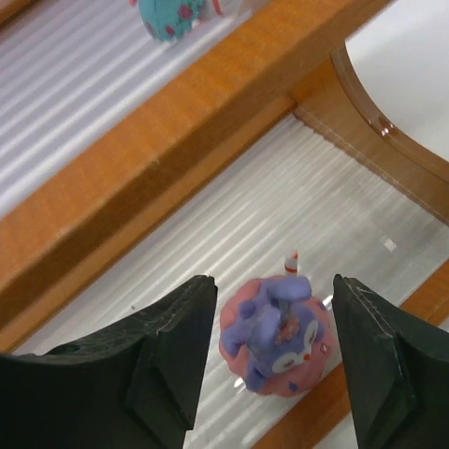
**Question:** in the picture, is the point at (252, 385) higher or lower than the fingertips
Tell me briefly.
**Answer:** The point at (252, 385) is lower in the picture.

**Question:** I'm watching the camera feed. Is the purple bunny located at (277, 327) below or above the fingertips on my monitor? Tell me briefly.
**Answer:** The purple bunny located at (277, 327) appears below the fingertips in the shot.

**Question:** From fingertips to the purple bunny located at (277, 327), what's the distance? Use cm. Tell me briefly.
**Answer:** 2.3cm from the fingertips.

